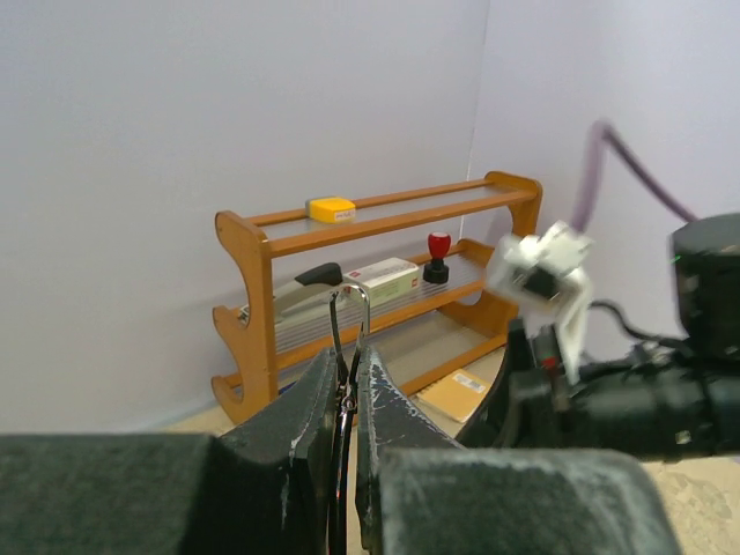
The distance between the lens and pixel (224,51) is 21 inches.
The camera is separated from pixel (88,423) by 23 inches.
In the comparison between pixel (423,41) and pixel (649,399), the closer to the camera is pixel (649,399).
